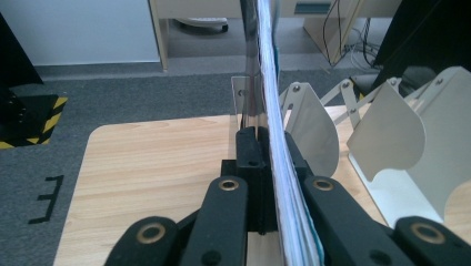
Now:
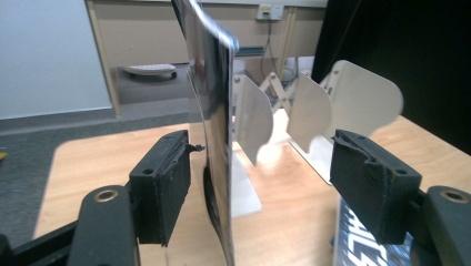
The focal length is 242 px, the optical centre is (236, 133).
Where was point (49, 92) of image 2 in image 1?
[102, 41]
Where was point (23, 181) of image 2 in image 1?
[80, 127]
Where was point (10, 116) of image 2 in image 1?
[70, 63]
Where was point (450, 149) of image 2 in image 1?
out of view
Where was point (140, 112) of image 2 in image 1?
[187, 68]
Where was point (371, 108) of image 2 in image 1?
out of view
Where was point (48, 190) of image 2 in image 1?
[77, 185]
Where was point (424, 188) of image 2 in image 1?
out of view
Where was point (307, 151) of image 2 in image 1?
[370, 179]
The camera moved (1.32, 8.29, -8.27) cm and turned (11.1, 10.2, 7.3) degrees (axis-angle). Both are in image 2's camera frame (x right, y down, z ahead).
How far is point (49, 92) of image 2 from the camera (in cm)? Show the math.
Same point in image 1: (102, 41)
Lens distortion: small
With the camera's turn undone = (102, 41) rotated by (-11.1, -10.2, -7.3) degrees = (39, 105)
Disparity in y = 105 - 92 = 13 px
Pixels from centre = 105 - 133 = -28 px
Depth = (focal length * move down - pixels from centre * move ahead) / disparity = (242 * 8.29 - (-28) * (-8.27)) / 13 = (2006.18 - 231.56) / 13 = 1774.62 / 13 = 136.5 cm
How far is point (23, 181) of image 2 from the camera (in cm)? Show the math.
Same point in image 1: (80, 127)
Lens distortion: small
With the camera's turn undone = (80, 127) rotated by (-11.1, -10.2, -7.3) degrees = (9, 204)
Disparity in y = 204 - 181 = 23 px
Pixels from centre = 204 - 133 = 71 px
Depth = (focal length * move down - pixels from centre * move ahead) / disparity = (242 * 8.29 - 71 * (-8.27)) / 23 = (2006.18 - (-587.17)) / 23 = 2593.35 / 23 = 112.8 cm
